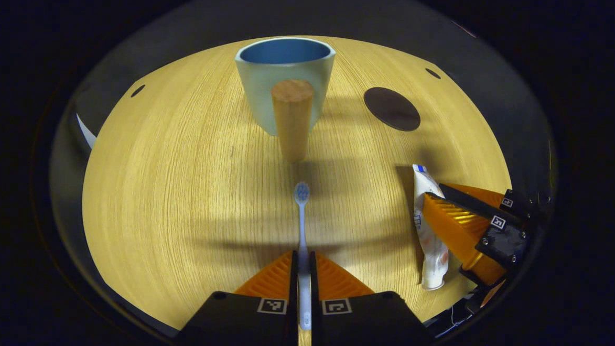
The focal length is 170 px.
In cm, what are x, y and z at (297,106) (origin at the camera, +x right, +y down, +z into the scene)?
(-0.6, -4.3, 8.8)

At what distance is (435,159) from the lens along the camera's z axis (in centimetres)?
20.5

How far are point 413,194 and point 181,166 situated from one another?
0.974 feet

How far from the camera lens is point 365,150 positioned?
19.5cm

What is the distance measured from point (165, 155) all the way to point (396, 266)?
0.34 meters

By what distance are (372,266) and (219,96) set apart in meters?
0.34

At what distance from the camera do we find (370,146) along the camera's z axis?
198 millimetres

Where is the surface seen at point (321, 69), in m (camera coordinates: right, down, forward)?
(0.012, -0.092, 0.109)

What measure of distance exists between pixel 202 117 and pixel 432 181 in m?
0.31

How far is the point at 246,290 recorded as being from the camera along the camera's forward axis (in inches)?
2.83

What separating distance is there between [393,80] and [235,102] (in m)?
0.31

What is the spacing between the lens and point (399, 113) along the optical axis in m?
0.22

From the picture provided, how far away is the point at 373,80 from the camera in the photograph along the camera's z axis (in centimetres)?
25.5

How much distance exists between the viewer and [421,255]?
15.3 cm

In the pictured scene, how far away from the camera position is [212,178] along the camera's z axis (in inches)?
6.62

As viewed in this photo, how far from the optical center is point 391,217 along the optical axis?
16.8cm

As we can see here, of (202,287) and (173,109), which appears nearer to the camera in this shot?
(202,287)

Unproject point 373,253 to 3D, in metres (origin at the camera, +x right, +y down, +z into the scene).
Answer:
(0.072, 0.098, 0.153)

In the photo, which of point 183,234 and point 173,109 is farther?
point 173,109

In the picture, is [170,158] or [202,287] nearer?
[202,287]
